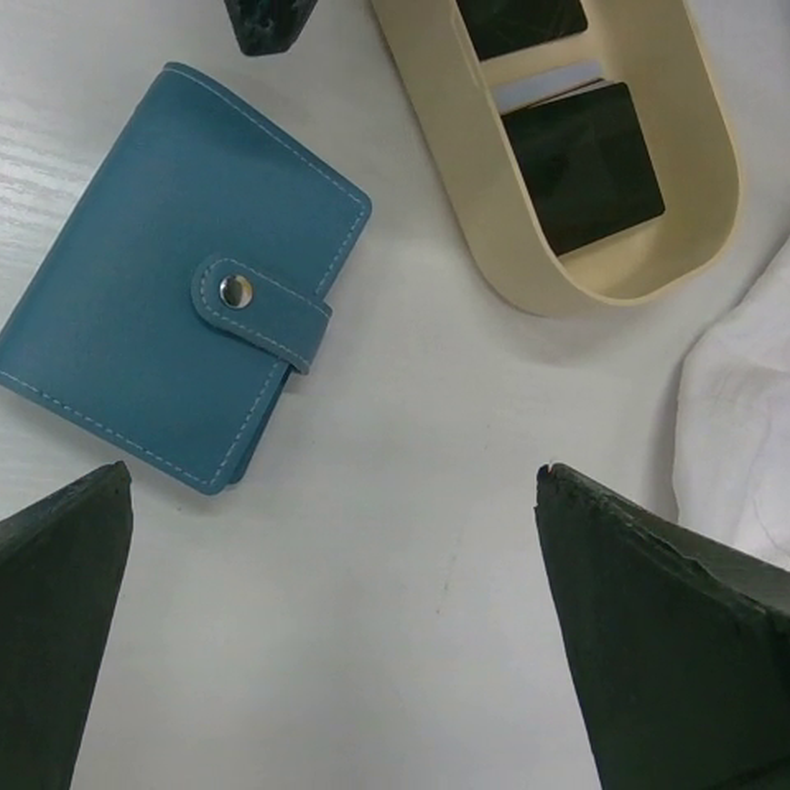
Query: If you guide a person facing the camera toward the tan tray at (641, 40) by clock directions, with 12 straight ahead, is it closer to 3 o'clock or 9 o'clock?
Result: 9 o'clock
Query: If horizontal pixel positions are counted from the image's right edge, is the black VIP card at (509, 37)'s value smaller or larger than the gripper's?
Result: Smaller
